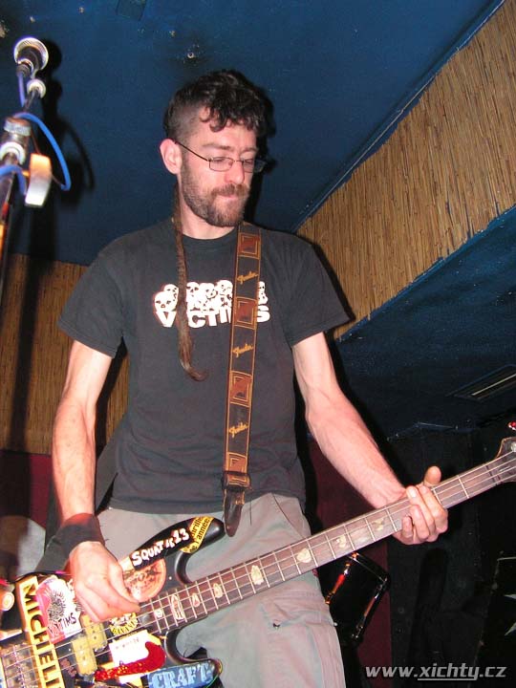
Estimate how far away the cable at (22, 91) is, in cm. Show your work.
Endpoints: (20, 70), (23, 107)
Actual size ≈ 5.3 cm
Size in the image = √((23 - 20)² + (107 - 70)²) = 37 px
Focal length ≈ 710 px
Depth = focal length · actual size / size in the image = 710 · 5.3 / 37 = 101.7 cm
